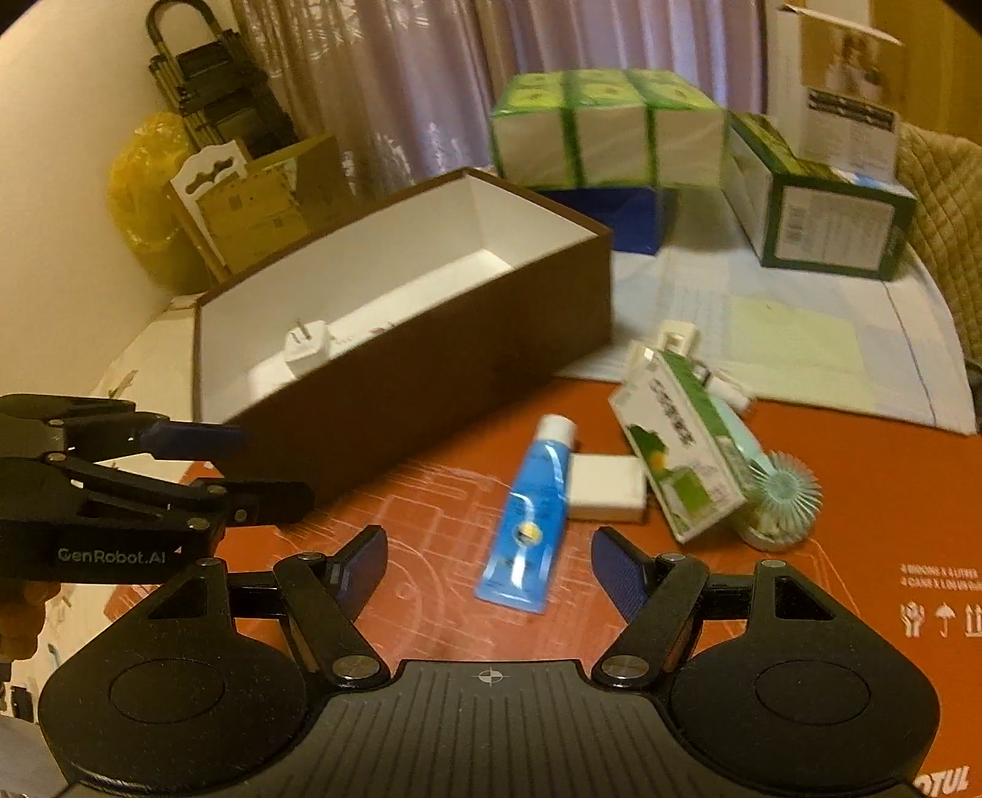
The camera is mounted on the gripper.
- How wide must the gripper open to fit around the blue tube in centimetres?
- 4.3 centimeters
